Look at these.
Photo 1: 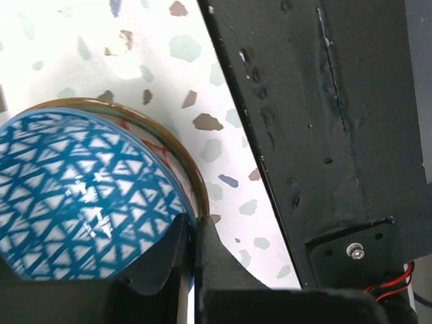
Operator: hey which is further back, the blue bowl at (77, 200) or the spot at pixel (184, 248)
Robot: blue bowl at (77, 200)
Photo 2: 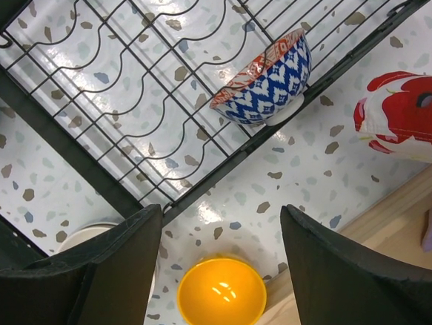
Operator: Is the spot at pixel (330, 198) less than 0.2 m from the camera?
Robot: no
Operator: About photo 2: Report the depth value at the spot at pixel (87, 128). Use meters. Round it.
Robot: 0.37
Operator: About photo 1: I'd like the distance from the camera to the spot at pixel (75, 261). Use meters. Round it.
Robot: 0.18
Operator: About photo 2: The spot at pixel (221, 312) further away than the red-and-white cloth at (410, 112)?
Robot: yes
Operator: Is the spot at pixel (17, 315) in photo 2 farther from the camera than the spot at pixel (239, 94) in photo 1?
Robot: no
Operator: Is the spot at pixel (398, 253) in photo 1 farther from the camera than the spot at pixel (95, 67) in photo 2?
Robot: no
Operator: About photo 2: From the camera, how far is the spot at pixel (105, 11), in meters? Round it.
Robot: 0.35
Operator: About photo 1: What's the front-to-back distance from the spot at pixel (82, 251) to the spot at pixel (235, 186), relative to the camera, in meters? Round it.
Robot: 0.04
